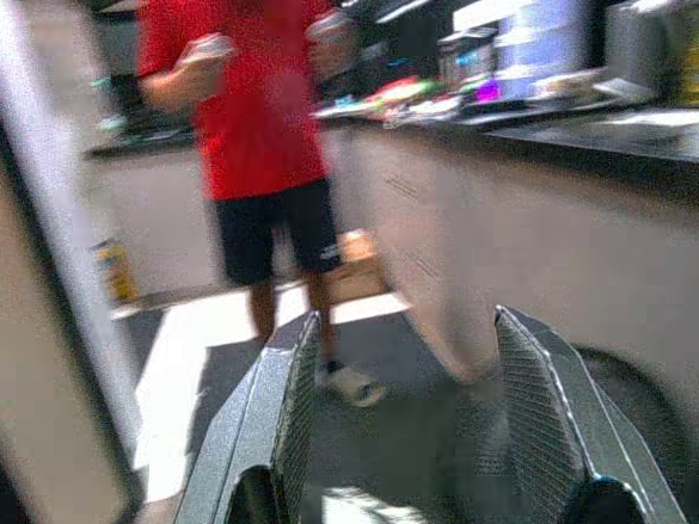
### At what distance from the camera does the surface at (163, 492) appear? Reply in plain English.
Seen from the camera, the surface at (163, 492) lies at a depth of 117.6 cm.

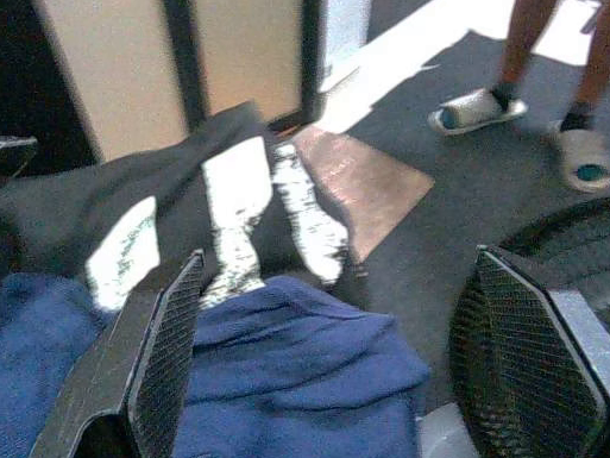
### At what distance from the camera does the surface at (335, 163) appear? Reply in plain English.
Seen from the camera, the surface at (335, 163) lies at a depth of 106.9 cm.

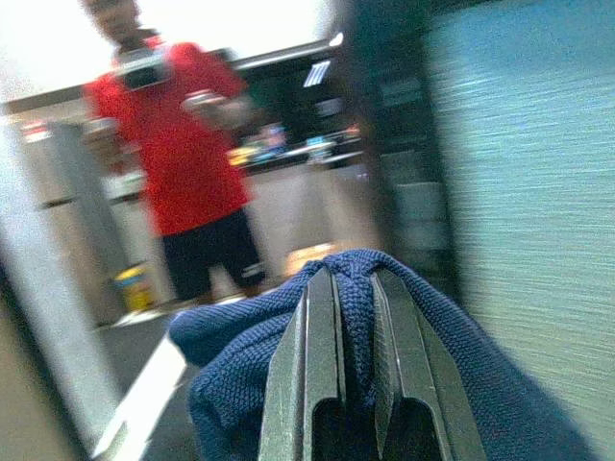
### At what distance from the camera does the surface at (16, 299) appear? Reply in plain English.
Seen from the camera, the surface at (16, 299) lies at a depth of 99.4 cm.

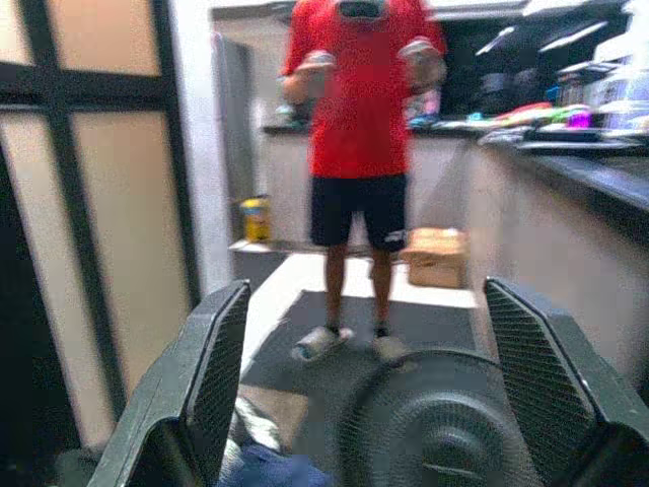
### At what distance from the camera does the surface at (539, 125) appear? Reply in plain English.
Seen from the camera, the surface at (539, 125) lies at a depth of 107.2 cm.

